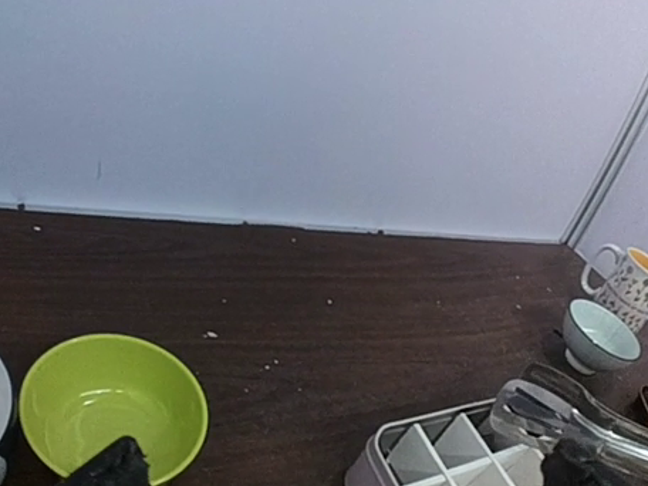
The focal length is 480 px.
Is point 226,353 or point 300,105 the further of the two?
point 300,105

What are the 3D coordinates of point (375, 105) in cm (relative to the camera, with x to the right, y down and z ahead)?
(6.4, -17.0, 57.4)

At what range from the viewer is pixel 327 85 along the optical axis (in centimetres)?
53.5

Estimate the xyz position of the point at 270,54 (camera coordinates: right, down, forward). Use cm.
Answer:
(-5.9, -20.2, 48.8)

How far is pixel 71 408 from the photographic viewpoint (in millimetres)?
271

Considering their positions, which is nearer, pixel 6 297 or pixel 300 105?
pixel 6 297

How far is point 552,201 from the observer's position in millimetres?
829

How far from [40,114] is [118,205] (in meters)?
0.140

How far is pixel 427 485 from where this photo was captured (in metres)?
0.270

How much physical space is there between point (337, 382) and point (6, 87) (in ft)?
1.409

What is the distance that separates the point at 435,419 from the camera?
32.5 centimetres

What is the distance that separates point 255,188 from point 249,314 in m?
0.196

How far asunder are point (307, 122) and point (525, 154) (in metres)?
0.390

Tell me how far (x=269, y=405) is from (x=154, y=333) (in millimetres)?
112

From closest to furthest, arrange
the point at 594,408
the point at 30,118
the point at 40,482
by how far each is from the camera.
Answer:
the point at 40,482 → the point at 594,408 → the point at 30,118

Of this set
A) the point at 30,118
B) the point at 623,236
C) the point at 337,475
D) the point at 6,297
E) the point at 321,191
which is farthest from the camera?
the point at 623,236

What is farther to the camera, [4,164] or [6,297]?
[4,164]

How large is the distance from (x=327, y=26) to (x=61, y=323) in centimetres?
40.2

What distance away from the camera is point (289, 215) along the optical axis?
0.619m

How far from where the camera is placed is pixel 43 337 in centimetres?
32.6

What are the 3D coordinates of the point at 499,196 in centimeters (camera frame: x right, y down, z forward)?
(29.3, -7.6, 76.2)

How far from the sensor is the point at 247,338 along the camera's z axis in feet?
1.335

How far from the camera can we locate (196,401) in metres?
0.278
